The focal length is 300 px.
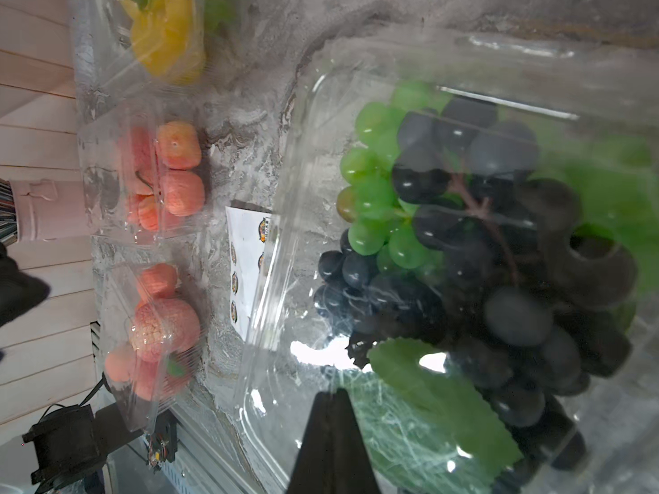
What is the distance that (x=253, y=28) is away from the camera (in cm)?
24.7

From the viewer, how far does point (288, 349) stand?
0.893 feet

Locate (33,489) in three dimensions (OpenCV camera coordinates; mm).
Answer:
(-355, 272, 373)

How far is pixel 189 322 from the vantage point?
1.130ft

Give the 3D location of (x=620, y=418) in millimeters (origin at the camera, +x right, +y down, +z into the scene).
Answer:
(131, 72, 135)

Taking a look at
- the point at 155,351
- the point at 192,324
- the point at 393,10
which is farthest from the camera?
the point at 192,324

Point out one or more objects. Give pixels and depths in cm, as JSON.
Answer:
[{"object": "grape box", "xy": [478, 250], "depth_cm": 9.6}, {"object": "white sticker sheet", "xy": [246, 260], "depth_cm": 29.3}, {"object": "yellow fruit box", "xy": [163, 28], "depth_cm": 24.3}]

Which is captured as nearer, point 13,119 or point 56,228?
point 56,228

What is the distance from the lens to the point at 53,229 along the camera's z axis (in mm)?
495

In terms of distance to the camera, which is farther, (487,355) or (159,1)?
(159,1)

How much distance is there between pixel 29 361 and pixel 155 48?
2.380 ft

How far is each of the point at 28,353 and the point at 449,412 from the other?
2.831 ft

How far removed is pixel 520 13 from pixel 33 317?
0.88 metres

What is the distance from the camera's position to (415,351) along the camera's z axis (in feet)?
0.38

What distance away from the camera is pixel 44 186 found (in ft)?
1.59

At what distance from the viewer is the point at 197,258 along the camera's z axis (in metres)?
0.36

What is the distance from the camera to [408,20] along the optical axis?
6.57 inches

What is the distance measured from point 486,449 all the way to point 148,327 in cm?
33.1
